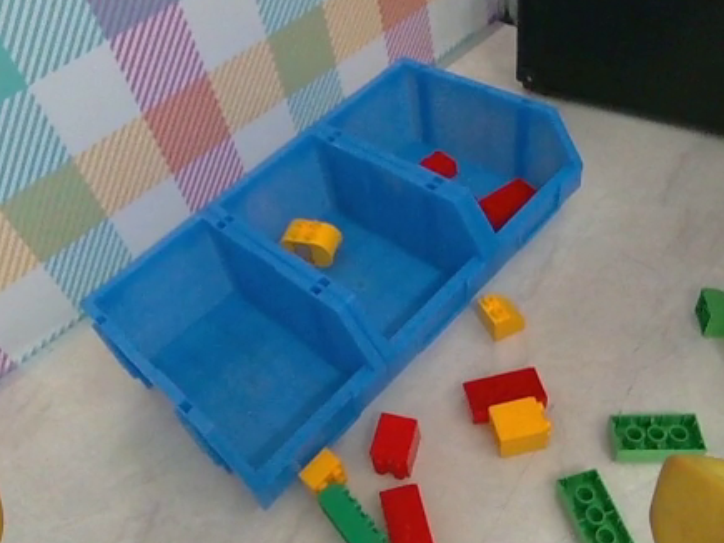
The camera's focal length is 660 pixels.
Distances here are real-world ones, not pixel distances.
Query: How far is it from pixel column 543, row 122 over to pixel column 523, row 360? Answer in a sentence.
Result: The vector from pixel column 543, row 122 to pixel column 523, row 360 has a length of 0.240 m.
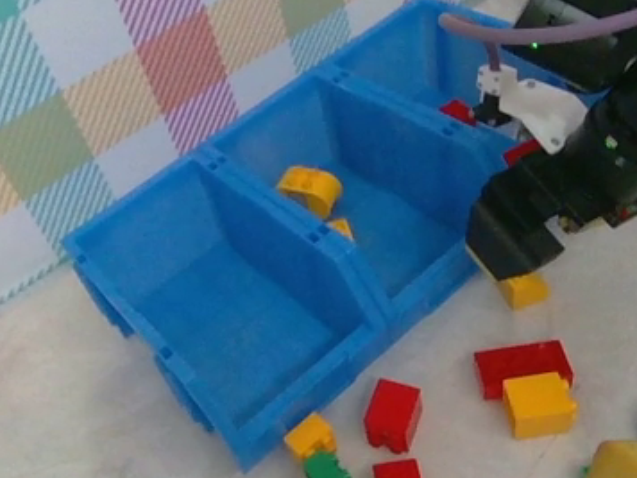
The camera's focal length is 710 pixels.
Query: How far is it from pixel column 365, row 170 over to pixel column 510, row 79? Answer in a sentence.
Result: The vector from pixel column 365, row 170 to pixel column 510, row 79 has a length of 0.240 m.
